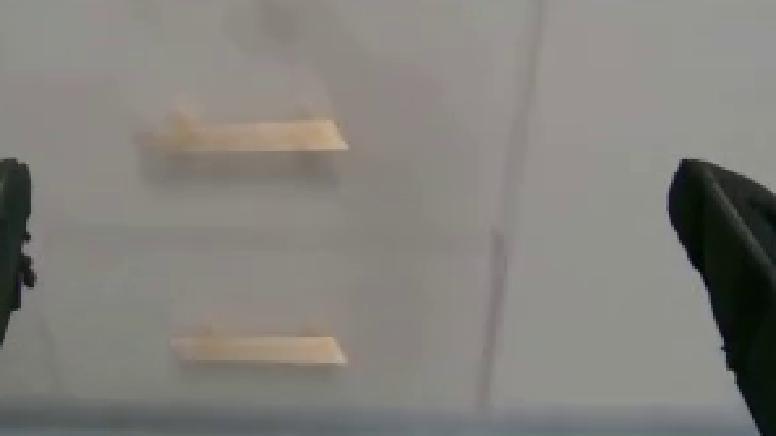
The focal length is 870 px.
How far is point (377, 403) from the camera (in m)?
0.838
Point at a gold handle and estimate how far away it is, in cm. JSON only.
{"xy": [304, 137], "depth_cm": 65.3}
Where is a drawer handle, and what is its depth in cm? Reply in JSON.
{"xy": [205, 348], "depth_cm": 79.4}
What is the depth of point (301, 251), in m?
0.729
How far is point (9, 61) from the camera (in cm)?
64.1
